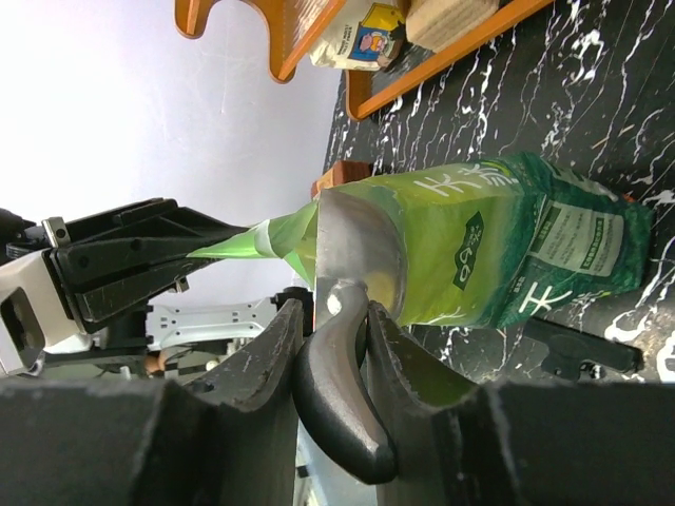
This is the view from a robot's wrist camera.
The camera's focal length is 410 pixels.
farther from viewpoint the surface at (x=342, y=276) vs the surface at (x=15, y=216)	The surface at (x=15, y=216).
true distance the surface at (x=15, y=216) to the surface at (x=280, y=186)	63.2 cm.
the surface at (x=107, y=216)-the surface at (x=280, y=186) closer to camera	The surface at (x=107, y=216).
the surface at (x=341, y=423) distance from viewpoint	8.6 cm.
